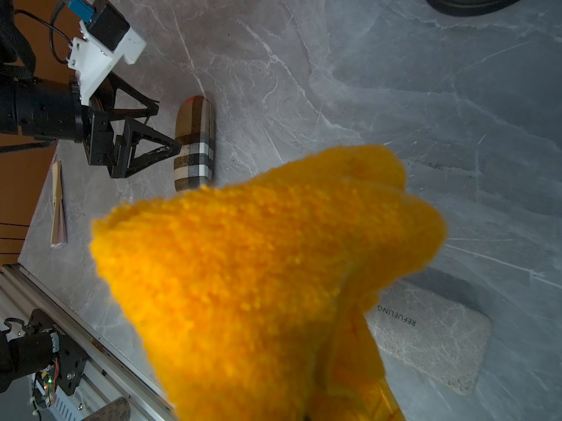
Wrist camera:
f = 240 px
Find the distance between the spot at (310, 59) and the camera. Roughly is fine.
14 in
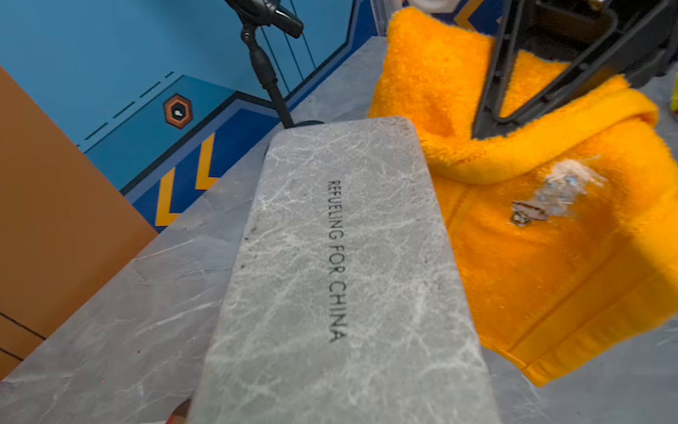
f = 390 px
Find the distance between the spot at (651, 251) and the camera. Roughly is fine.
5 in
